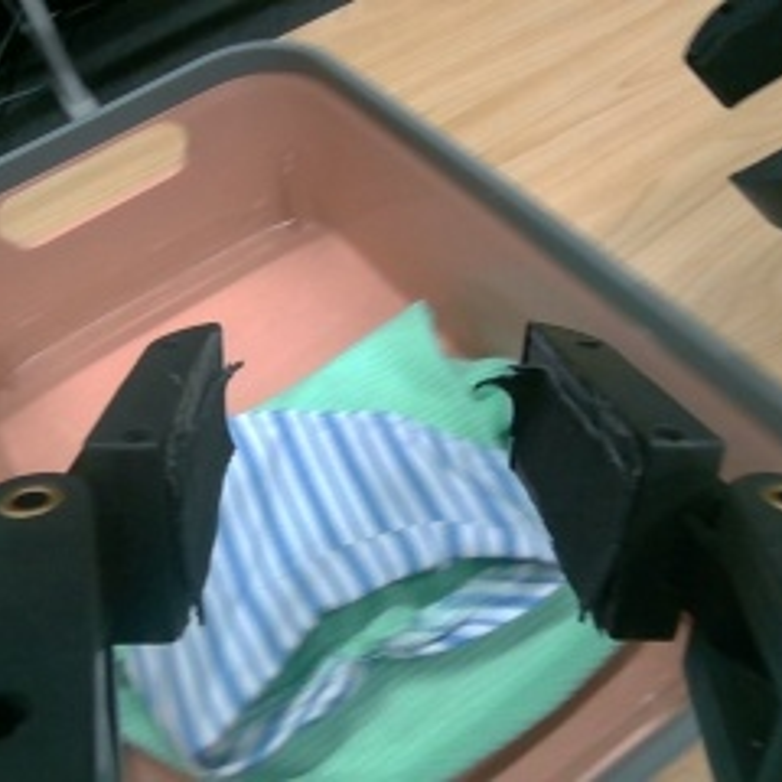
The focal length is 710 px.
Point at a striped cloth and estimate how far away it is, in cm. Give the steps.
Location: (366, 500)
Endpoints: (235, 422), (371, 663)
Size in pixels = sqrt((371 - 235)**2 + (663 - 422)**2) = 277 px
Physical size ~ 9.0 cm
Depth = focal length * physical size / size in pixels = 710 * 9.0 / 277 = 23.1 cm
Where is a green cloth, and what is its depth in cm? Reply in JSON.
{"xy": [451, 705], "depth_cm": 20.7}
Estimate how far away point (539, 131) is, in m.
0.360
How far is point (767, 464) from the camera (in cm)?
16.4
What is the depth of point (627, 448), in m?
0.082
